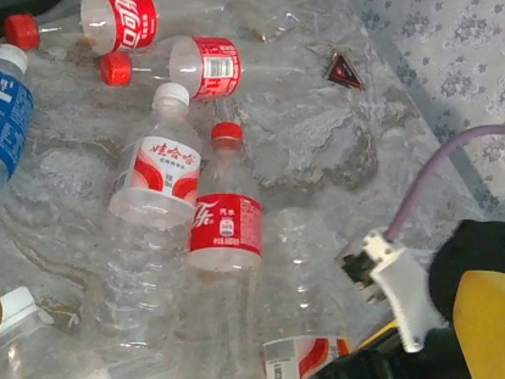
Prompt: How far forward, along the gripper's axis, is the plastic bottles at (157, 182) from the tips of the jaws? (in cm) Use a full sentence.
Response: The along-axis distance from the fingertips to the plastic bottles at (157, 182) works out to 23.4 cm.

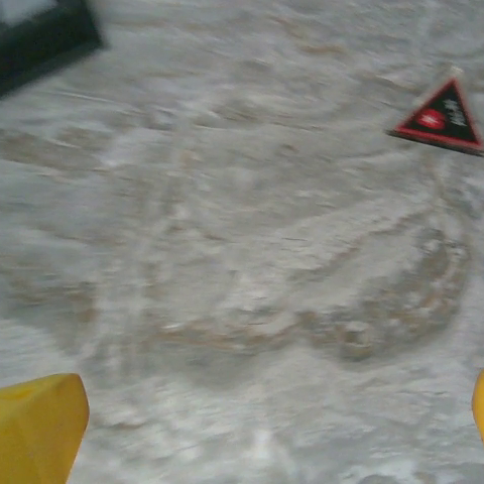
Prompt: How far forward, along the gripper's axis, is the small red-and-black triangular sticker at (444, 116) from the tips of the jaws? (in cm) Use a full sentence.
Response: The along-axis distance from the fingertips to the small red-and-black triangular sticker at (444, 116) works out to 21.2 cm.

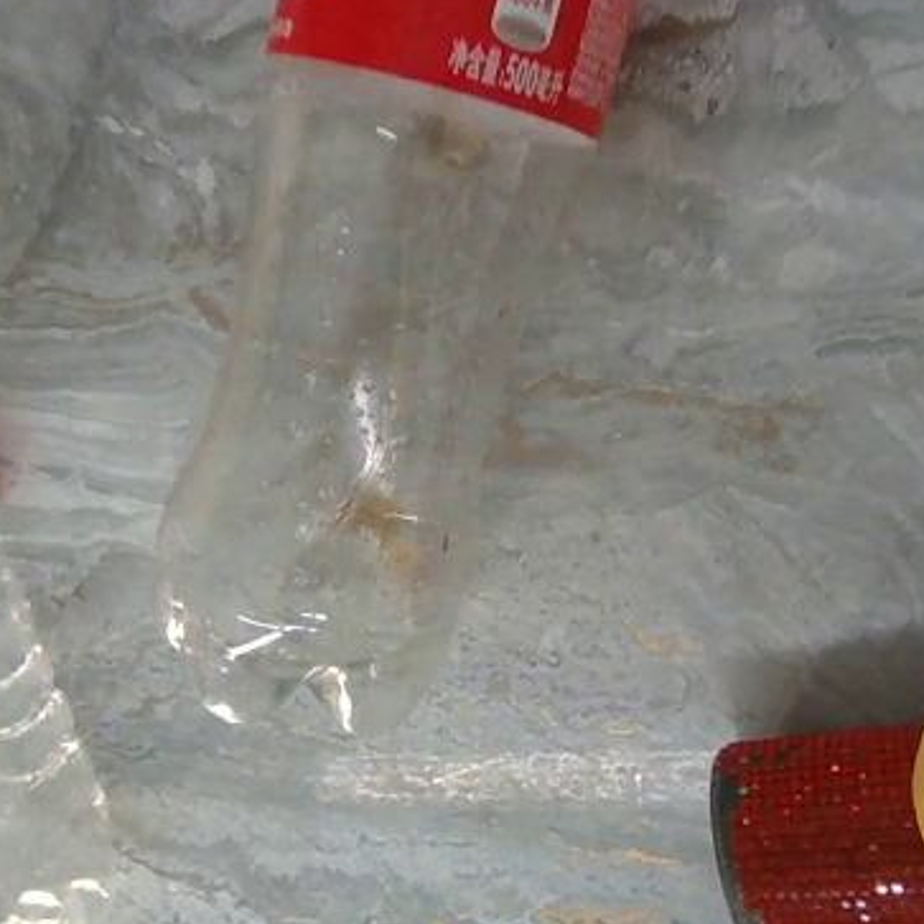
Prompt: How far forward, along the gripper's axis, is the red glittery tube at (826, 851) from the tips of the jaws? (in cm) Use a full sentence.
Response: The along-axis distance from the fingertips to the red glittery tube at (826, 851) works out to 4.3 cm.

